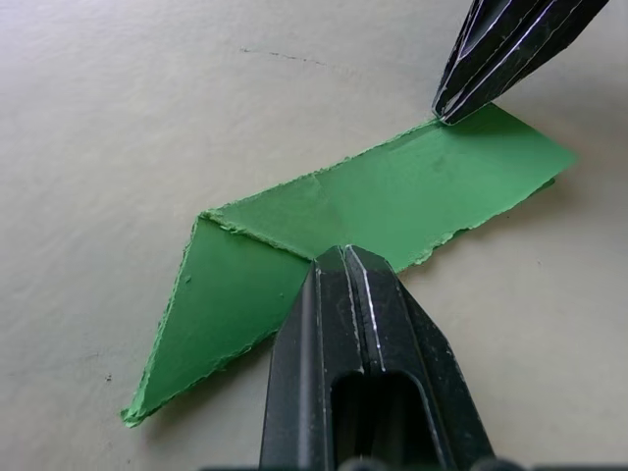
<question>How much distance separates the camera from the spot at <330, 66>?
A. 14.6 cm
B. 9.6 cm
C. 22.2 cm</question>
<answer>A</answer>
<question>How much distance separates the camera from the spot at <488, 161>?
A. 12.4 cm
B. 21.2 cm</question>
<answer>A</answer>
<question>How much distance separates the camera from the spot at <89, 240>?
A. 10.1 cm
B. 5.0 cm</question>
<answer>A</answer>
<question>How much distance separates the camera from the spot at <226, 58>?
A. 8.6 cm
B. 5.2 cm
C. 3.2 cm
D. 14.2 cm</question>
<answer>D</answer>
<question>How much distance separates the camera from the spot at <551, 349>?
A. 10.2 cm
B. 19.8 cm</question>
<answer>A</answer>
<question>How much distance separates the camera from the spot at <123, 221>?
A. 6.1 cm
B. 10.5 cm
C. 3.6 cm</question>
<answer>B</answer>
